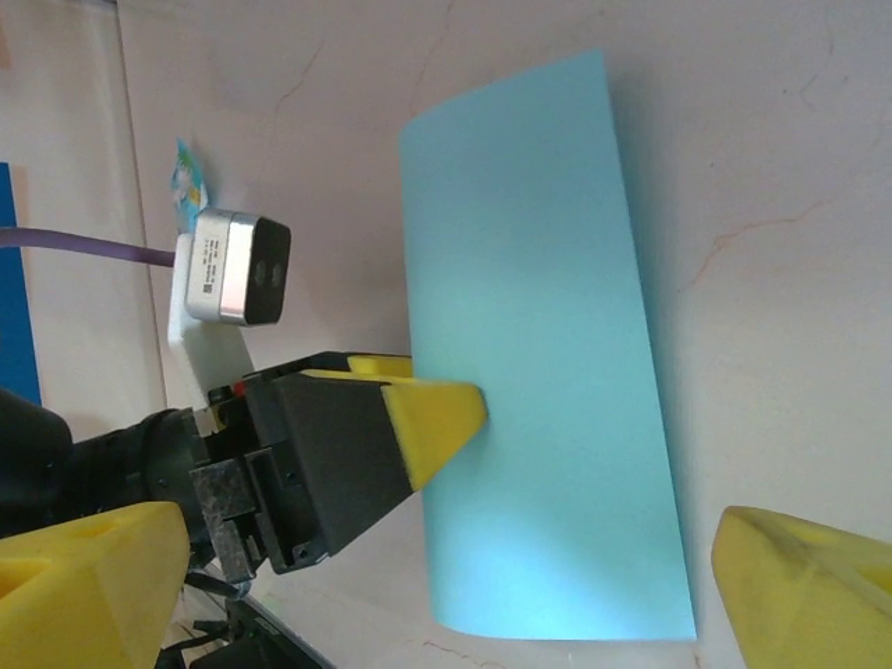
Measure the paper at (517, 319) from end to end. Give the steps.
Physical span ≈ 20.2 cm
Endpoints: (482, 87), (567, 638)
Span in the image = sqrt((567 - 482)^2 + (638 - 87)^2) = 558 px
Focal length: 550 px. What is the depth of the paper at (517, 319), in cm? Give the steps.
Depth = focal length * physical span / span in the image = 550 * 20.2 / 558 = 19.9 cm
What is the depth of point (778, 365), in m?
0.158
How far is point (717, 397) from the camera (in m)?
0.172
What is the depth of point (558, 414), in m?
0.193
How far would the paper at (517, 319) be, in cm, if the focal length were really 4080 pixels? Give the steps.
Depth = focal length * physical span / span in the image = 4080 * 20.2 / 558 = 147.7 cm
